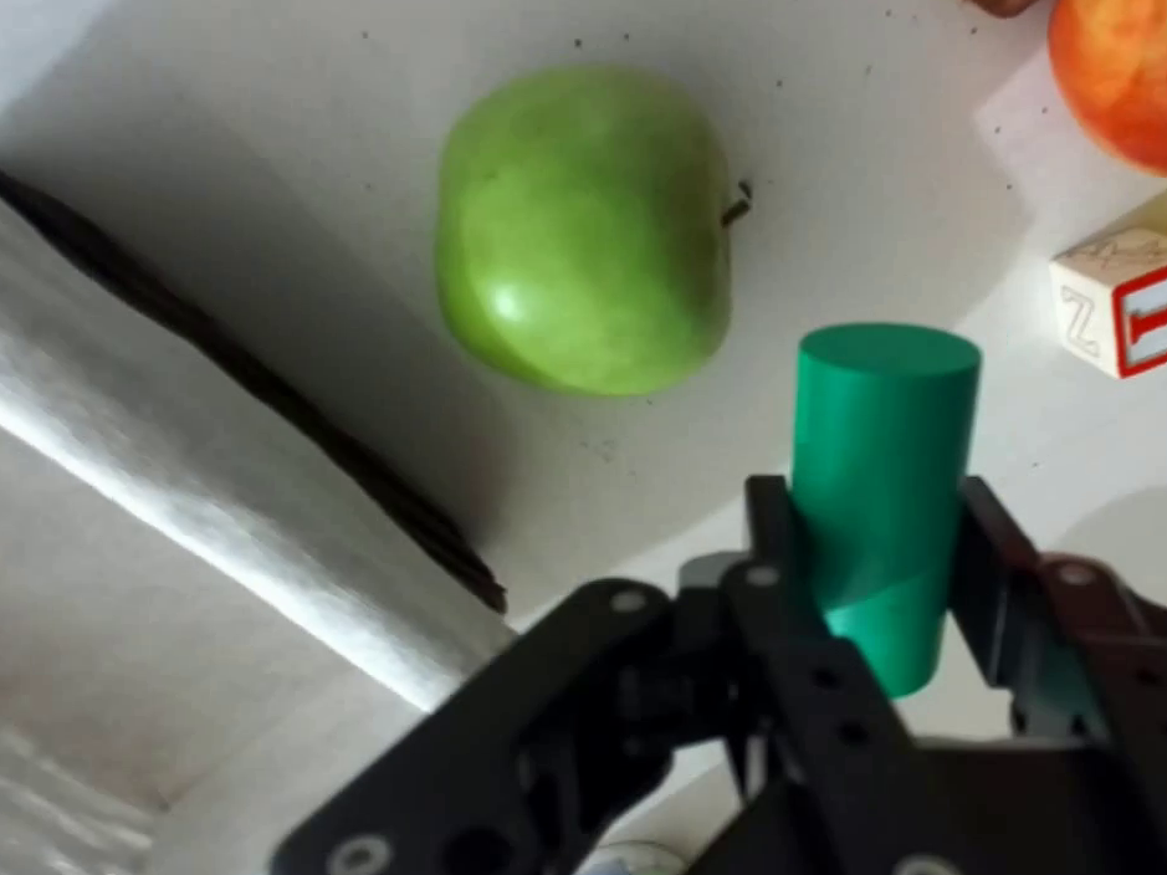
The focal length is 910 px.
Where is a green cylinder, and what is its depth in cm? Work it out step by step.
Location: (883, 423)
Edges: (791, 498), (957, 517)
Span in pixels = √((957 - 791)² + (517 - 498)²) = 167 px
Physical span ≈ 2.8 cm
Depth = focal length · physical span / span in pixels = 910 · 2.8 / 167 = 15.3 cm
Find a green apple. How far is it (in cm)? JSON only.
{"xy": [583, 235], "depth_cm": 18.8}
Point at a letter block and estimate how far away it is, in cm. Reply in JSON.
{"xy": [1136, 303], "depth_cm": 25.2}
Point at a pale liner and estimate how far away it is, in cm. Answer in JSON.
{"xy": [180, 409], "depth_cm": 15.8}
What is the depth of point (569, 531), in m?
0.276
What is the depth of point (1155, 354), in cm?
25.9
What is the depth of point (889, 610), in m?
0.155
